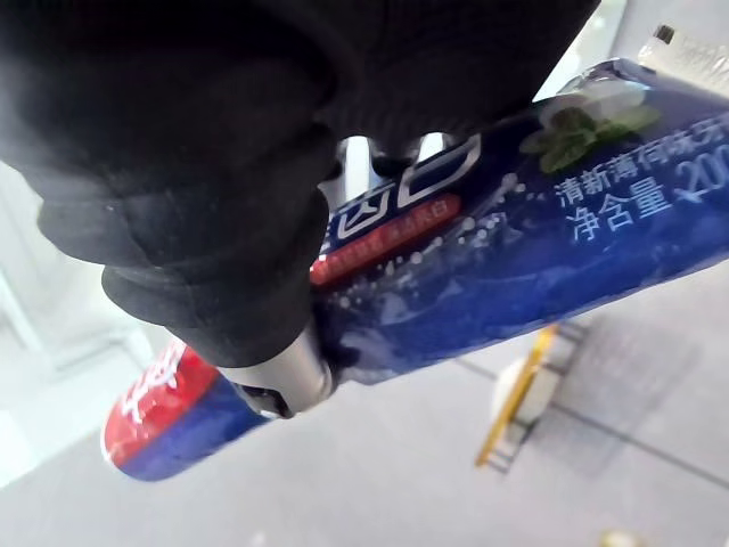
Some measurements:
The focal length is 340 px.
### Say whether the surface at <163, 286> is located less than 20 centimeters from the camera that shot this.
yes

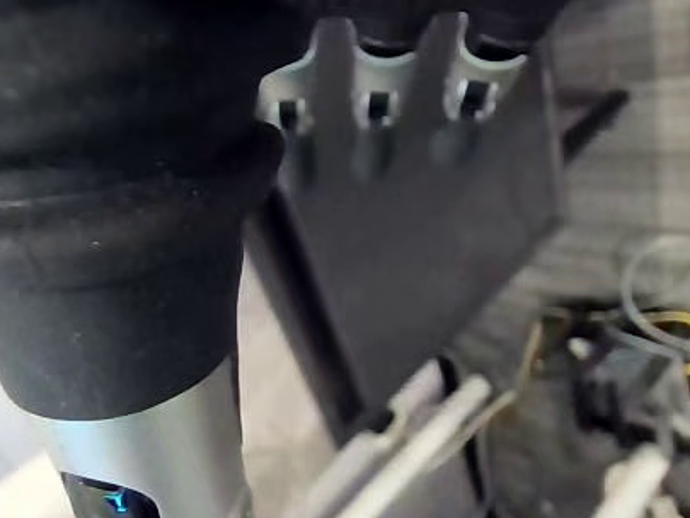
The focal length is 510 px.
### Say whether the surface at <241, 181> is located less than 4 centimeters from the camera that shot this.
no

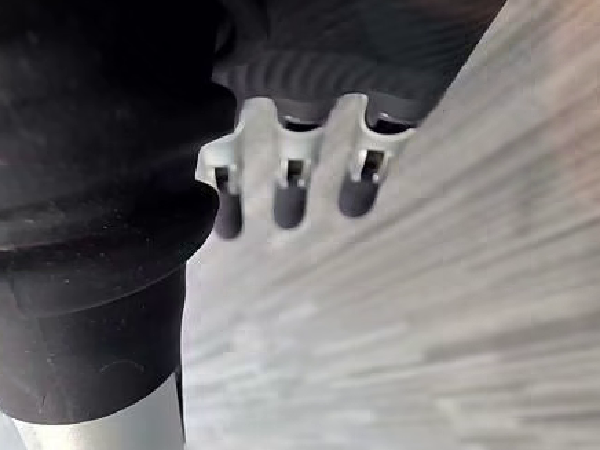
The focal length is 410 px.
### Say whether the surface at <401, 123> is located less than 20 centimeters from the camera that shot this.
yes

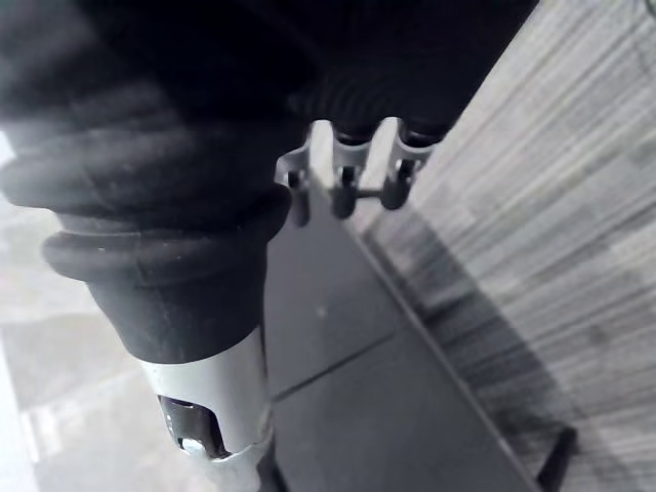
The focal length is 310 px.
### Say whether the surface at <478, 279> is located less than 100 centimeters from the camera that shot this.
yes

